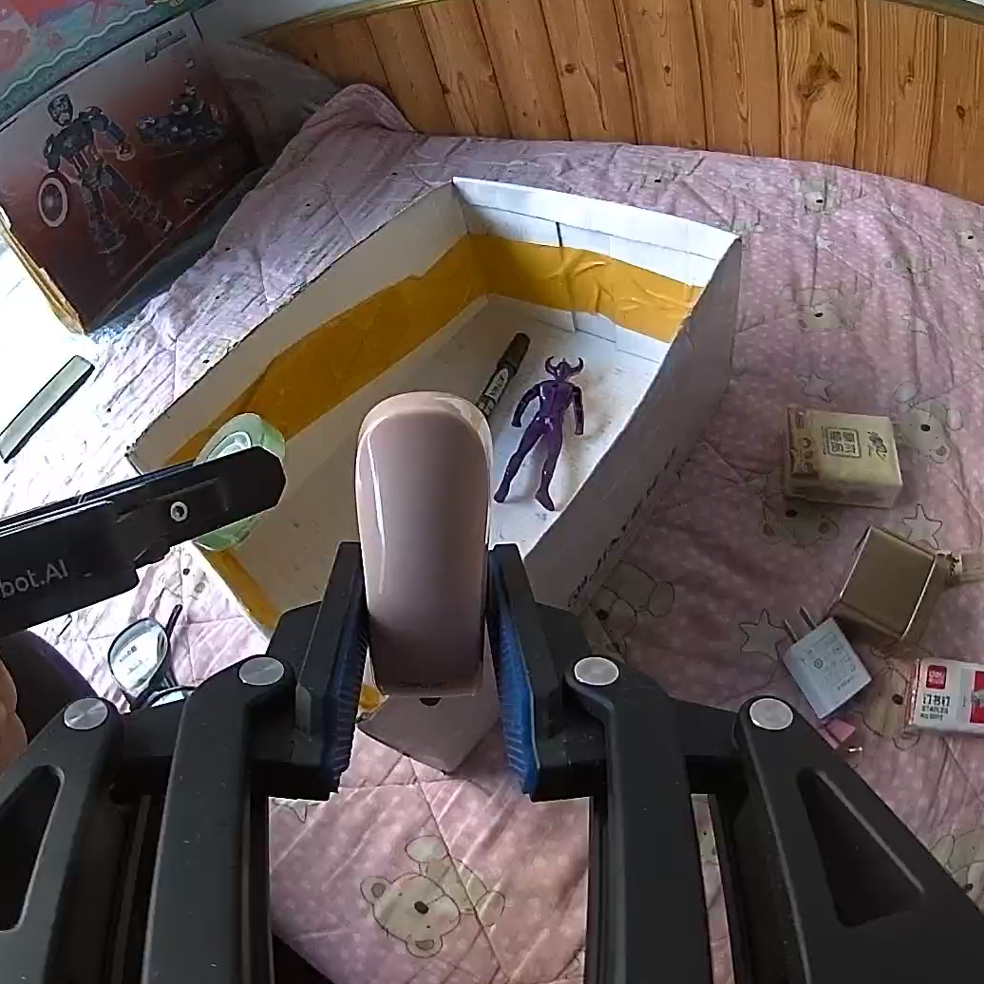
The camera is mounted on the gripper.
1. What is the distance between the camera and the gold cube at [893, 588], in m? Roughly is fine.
0.20 m or so.
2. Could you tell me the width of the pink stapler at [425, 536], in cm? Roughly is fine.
Somewhere near 2 cm.
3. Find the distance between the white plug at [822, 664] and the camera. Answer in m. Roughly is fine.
Roughly 0.21 m.
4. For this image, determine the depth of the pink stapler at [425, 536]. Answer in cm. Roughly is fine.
10 cm or so.
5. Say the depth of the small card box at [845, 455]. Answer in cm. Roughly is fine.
It's about 28 cm away.
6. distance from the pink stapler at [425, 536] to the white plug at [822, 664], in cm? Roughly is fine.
Roughly 25 cm in a straight line.
